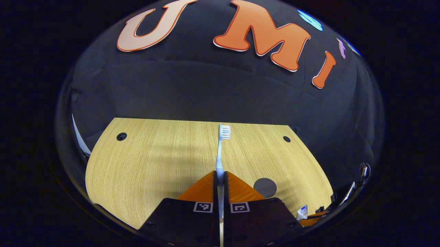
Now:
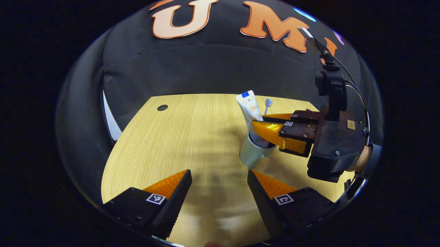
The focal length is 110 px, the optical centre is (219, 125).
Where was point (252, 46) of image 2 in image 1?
[227, 64]
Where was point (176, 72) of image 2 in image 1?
[134, 95]
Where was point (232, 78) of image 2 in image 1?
[197, 104]
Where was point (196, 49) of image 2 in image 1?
[155, 67]
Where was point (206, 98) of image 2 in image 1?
[167, 126]
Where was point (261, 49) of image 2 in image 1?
[238, 67]
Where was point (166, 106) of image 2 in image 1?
[125, 135]
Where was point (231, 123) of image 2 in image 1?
[189, 164]
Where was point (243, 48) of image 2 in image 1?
[214, 66]
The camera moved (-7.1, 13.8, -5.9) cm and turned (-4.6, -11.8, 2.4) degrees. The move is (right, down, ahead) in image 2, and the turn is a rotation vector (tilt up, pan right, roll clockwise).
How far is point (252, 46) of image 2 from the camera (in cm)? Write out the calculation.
Same point in image 1: (227, 64)
Lens distortion: too large to triangulate
Depth ≈ 37.3 cm
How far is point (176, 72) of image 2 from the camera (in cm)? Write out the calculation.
Same point in image 1: (134, 95)
Lens distortion: too large to triangulate
Depth ≈ 45.8 cm
